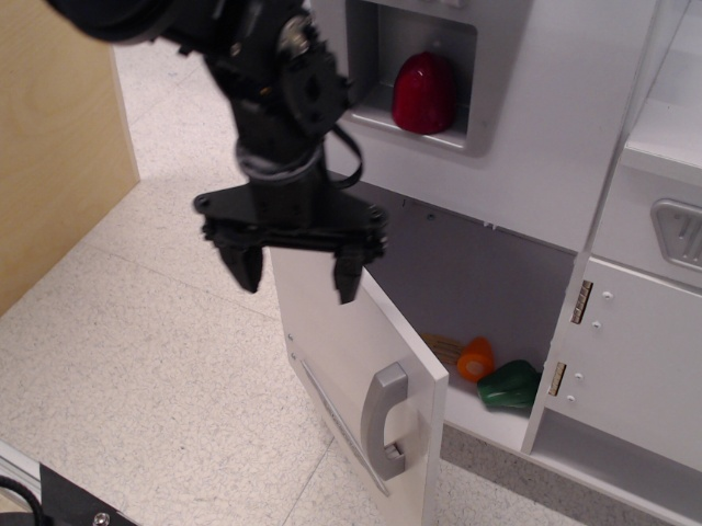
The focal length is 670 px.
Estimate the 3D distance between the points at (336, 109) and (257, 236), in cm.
9.6
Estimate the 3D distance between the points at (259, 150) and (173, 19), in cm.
10.3
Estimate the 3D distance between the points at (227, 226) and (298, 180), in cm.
6.6
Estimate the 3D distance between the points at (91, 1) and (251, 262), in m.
0.22
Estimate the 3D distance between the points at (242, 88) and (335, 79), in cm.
3.9
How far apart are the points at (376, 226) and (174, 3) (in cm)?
17.9
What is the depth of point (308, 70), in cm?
26.3
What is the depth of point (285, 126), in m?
0.28
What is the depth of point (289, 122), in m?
0.28
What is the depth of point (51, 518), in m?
0.25
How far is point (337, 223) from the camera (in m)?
0.34
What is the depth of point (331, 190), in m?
0.35
